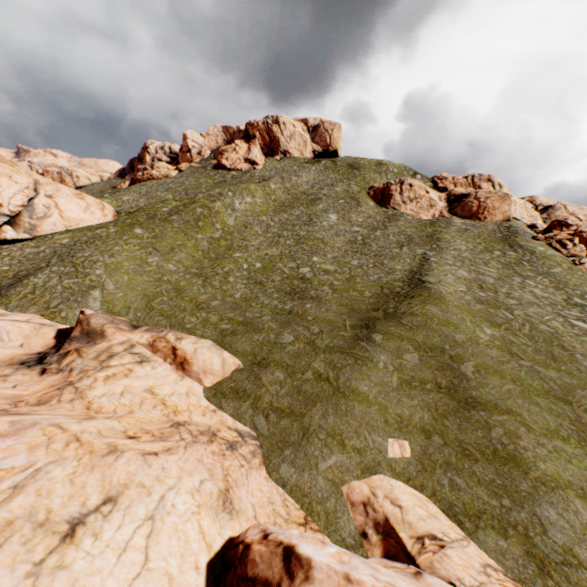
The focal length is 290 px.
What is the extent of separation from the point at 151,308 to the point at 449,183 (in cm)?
7179

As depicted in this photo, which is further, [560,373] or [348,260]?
[348,260]

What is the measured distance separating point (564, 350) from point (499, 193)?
3710 centimetres

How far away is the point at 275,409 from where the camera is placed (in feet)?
51.3

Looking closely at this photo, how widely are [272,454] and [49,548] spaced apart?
27.9ft

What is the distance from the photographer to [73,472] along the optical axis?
751cm

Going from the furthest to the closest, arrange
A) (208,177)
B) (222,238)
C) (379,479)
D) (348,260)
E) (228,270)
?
(208,177) → (222,238) → (348,260) → (228,270) → (379,479)

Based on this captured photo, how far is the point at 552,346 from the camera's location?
828 inches

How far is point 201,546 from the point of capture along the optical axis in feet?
25.3

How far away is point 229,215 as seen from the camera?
141 feet

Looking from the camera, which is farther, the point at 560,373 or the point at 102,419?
the point at 560,373

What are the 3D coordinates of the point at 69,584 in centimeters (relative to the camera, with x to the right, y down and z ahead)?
(-445, 578, 582)

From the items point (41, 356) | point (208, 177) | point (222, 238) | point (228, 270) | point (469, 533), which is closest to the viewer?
point (469, 533)

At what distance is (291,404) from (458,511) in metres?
8.26

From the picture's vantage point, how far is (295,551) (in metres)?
6.59

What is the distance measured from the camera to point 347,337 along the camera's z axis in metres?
21.5

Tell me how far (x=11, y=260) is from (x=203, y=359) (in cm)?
2537

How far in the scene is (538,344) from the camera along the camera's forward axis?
2114cm

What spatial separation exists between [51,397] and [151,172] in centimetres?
6763

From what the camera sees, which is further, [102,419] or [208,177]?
[208,177]

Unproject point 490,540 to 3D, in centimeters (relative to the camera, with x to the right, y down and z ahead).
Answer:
(692, 870, 1033)

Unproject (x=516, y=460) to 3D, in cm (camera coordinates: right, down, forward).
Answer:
(979, 734, 1287)

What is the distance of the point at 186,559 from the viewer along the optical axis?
289 inches
